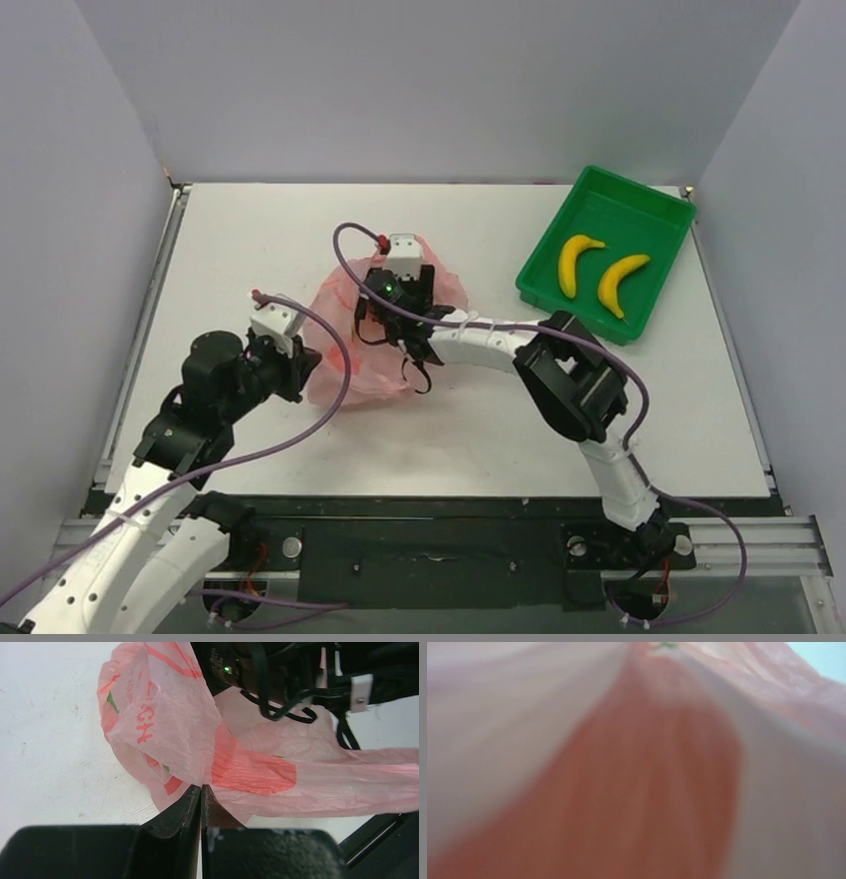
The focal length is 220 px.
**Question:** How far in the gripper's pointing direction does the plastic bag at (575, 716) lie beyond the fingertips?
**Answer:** ~9.9 cm.

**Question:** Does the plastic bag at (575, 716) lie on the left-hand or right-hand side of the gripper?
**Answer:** Left.

